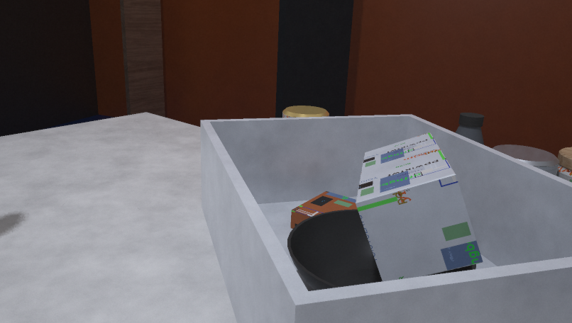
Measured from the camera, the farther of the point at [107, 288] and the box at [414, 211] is the point at [107, 288].
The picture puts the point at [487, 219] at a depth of 0.53 metres.
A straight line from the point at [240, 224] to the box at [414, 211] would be 0.13 metres long.
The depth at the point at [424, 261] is 0.35 metres.
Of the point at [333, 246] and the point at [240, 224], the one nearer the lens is the point at [240, 224].
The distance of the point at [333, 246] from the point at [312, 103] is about 1.95 metres.
